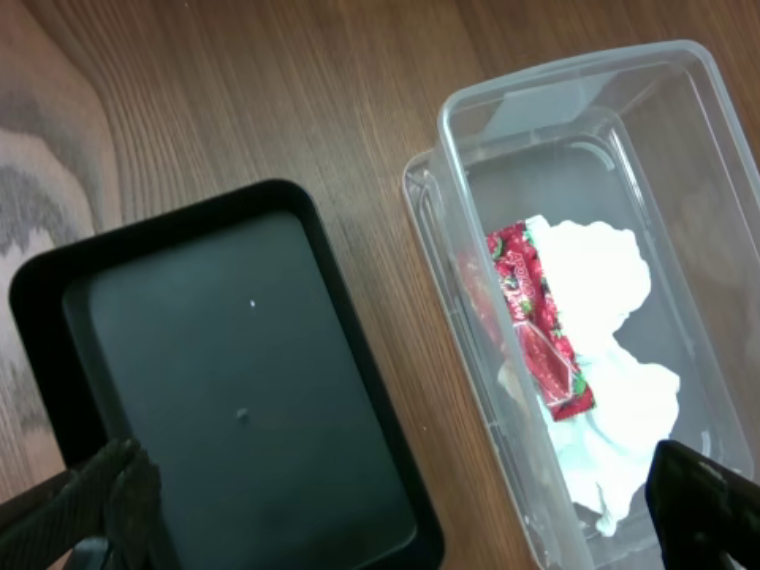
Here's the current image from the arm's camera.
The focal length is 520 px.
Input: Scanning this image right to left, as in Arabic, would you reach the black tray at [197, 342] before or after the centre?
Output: After
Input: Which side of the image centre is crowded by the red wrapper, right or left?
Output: Right
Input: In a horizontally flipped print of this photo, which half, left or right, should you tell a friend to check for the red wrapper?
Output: Left
